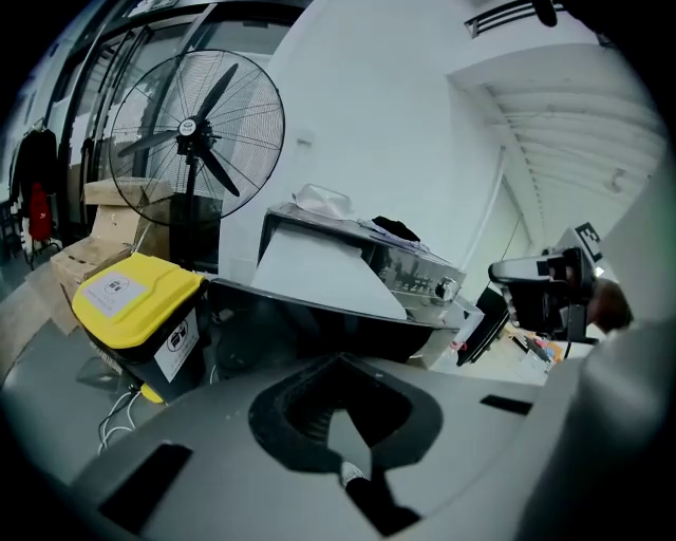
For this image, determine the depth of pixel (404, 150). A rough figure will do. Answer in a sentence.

The camera is 0.92 meters from pixel (404, 150).

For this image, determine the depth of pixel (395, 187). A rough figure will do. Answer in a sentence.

The camera is 1.04 meters from pixel (395, 187).

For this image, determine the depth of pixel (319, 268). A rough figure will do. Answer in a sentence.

The camera is 0.19 meters from pixel (319, 268).

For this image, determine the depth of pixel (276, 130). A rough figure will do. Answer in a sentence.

The camera is 0.54 meters from pixel (276, 130).

